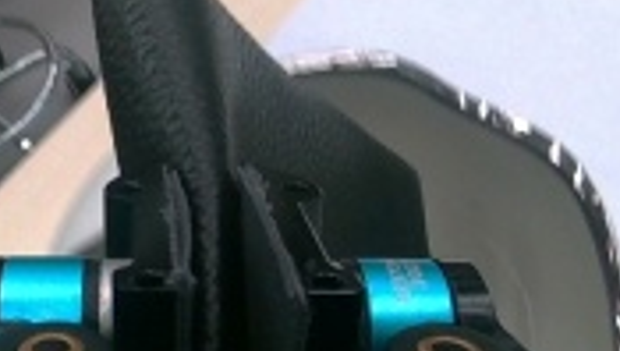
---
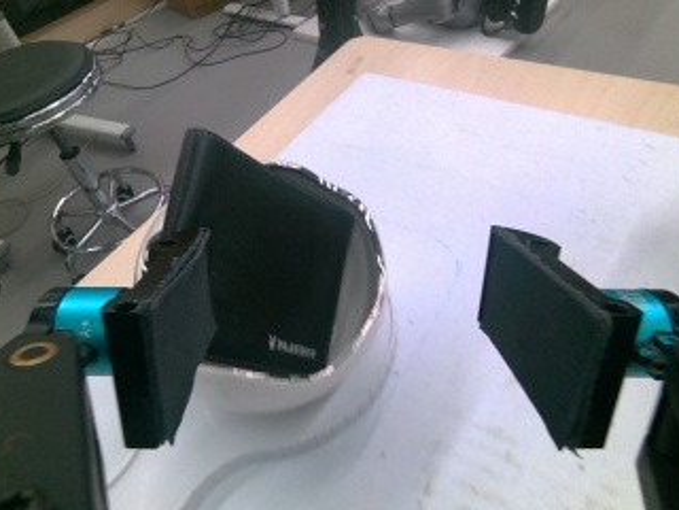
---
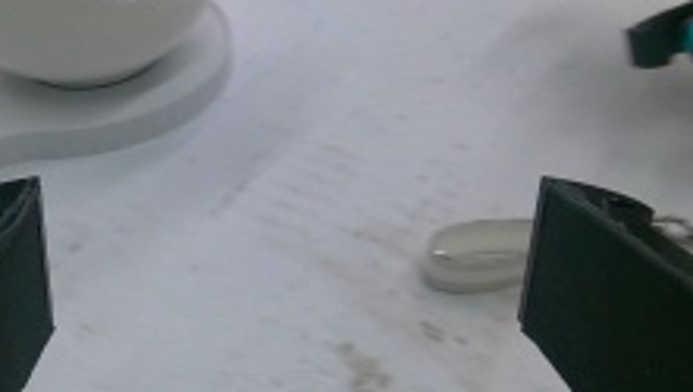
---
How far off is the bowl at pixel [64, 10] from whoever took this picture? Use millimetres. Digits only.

258

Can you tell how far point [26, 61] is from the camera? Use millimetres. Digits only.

278

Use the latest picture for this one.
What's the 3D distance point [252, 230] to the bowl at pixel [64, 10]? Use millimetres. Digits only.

116

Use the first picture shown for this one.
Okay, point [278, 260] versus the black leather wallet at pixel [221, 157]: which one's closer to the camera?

point [278, 260]

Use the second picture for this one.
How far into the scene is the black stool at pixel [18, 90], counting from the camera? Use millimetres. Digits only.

863

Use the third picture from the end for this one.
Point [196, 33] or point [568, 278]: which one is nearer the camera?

point [196, 33]

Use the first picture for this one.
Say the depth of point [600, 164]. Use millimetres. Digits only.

299

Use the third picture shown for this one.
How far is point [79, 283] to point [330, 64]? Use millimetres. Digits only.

193

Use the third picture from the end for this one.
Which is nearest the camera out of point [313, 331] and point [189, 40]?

point [313, 331]

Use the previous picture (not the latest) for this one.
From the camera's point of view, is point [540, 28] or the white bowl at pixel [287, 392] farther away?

point [540, 28]

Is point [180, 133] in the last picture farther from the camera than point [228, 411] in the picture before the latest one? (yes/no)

yes

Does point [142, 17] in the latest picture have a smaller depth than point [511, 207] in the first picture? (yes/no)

no

